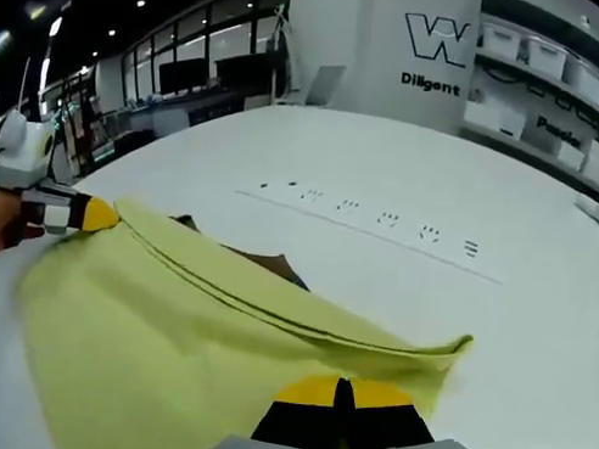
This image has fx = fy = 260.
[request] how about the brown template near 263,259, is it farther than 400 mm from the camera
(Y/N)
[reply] N
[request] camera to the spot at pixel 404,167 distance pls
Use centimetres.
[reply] 35.8 cm
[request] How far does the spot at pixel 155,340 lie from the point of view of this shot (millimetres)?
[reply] 124 mm
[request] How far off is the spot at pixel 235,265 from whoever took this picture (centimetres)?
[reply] 16.3 cm
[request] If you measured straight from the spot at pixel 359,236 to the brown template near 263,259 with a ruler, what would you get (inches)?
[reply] 3.3 in
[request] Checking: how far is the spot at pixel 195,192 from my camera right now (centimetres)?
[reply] 29.4 cm
